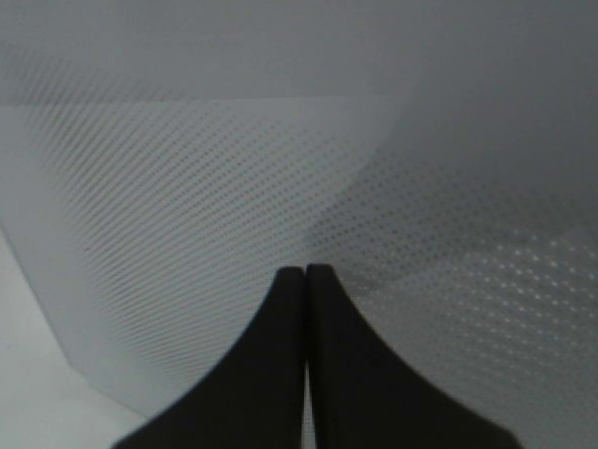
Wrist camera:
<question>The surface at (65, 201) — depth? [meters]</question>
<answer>0.177 m, roughly.</answer>
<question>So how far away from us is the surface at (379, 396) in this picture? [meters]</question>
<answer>It's about 0.068 m away.</answer>
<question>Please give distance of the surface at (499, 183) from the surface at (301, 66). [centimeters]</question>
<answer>roughly 4.5 cm</answer>
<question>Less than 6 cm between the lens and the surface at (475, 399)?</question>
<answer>no</answer>
